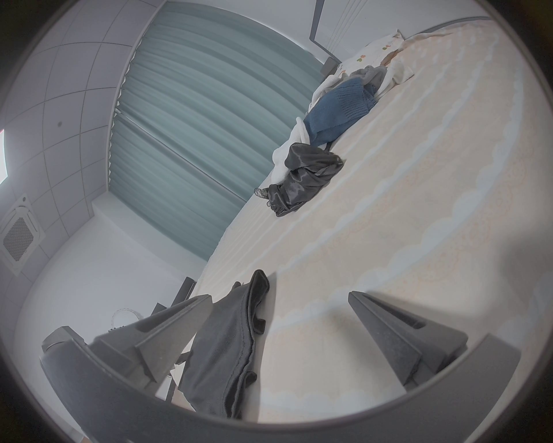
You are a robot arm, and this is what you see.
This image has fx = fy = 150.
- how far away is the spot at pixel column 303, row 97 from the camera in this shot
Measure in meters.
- 1.151 m.
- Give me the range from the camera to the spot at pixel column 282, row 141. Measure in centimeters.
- Looks like 141.7 cm.
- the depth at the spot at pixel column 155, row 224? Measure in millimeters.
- Around 2270 mm.
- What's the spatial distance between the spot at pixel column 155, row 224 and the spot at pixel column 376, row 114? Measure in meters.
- Roughly 3.155 m.
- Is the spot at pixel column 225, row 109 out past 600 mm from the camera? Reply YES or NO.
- YES
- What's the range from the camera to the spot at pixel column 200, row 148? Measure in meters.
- Around 1.506 m.
